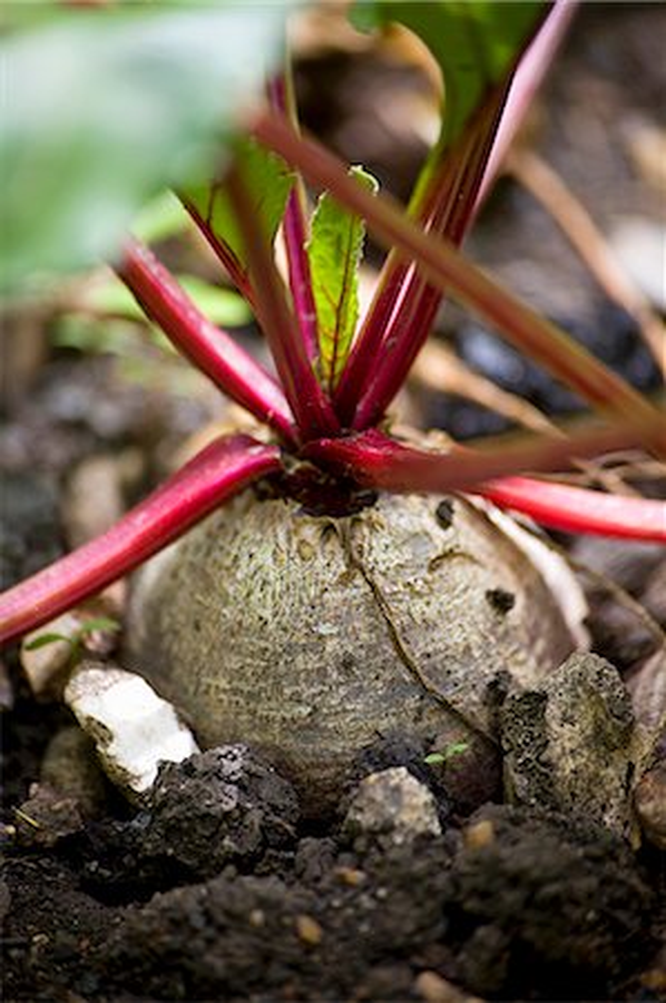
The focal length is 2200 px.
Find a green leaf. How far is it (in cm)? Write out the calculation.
Location: (337, 279)
Opposite edges: (330, 388), (353, 168)
Size in the image = √((353 - 330)² + (388 - 168)²) = 221 px
Actual size ≈ 4.1 cm
Distance = focal length × actual size / size in the image = 2200 × 4.1 / 221 = 40.8 cm
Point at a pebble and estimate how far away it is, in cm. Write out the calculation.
Location: (573, 745)
Opposite edges: (564, 663), (586, 821)
Size in the image = √((586 - 564)² + (821 - 663)²) = 160 px
Actual size ≈ 2.8 cm
Distance = focal length × actual size / size in the image = 2200 × 2.8 / 160 = 38.5 cm
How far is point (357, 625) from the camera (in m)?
0.413
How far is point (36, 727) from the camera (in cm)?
45.0
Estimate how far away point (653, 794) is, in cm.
38.1
